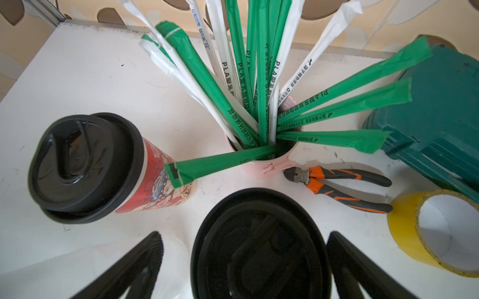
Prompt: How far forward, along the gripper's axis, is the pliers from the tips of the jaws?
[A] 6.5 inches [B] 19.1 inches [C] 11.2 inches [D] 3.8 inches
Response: [A] 6.5 inches

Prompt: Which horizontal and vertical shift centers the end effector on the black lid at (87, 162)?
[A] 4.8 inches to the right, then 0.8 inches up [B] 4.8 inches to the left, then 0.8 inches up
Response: [B] 4.8 inches to the left, then 0.8 inches up

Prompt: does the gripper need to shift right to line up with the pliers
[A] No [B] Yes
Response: [B] Yes

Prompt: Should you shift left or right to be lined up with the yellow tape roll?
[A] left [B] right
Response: [B] right

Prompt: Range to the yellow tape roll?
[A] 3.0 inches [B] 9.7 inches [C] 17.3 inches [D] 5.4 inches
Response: [B] 9.7 inches

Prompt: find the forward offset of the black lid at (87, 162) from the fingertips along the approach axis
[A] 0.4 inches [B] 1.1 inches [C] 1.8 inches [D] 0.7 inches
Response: [C] 1.8 inches

